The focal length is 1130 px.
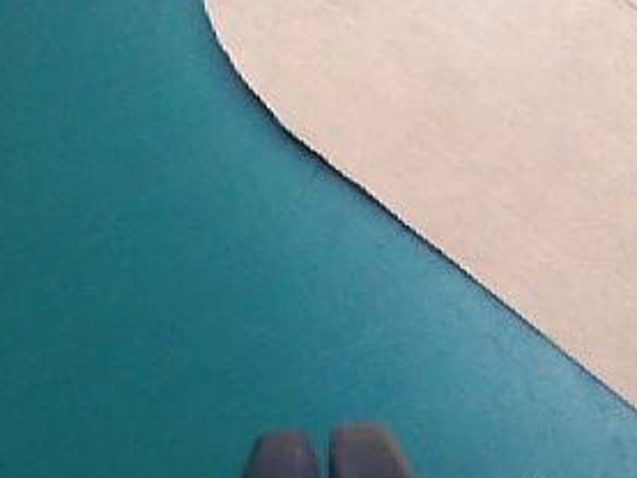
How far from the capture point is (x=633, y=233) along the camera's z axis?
0.346 meters

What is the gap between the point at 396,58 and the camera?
37.9cm

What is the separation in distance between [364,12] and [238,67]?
4.8 centimetres

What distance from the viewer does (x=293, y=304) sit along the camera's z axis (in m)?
0.368

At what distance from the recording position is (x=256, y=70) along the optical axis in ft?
1.282

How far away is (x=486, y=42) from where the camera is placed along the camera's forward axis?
372 mm

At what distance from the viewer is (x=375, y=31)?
0.383 m

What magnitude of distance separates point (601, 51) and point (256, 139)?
0.381 feet

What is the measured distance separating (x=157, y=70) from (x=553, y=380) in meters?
0.173

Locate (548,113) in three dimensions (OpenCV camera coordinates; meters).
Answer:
(0.073, -0.040, 0.361)

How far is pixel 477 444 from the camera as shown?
13.51 inches

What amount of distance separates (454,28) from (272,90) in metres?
0.065

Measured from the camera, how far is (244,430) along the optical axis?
0.362 m

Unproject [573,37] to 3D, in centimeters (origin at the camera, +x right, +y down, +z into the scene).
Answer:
(8.2, -6.5, 36.5)

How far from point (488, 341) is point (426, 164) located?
0.061 meters

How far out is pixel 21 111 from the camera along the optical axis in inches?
16.12

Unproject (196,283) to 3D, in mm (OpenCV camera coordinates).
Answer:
(-41, 15, 378)

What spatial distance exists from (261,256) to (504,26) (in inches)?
4.33
